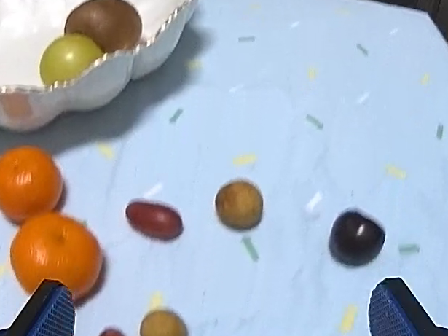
[INFO] the tan fruit at column 164, row 333 vs the dark plum at column 357, row 236 closest: the tan fruit
[INFO] the dark plum at column 357, row 236 grip opening: 3cm
[INFO] 3D distance between the dark plum at column 357, row 236 and the tan fruit at column 164, row 333: 11cm
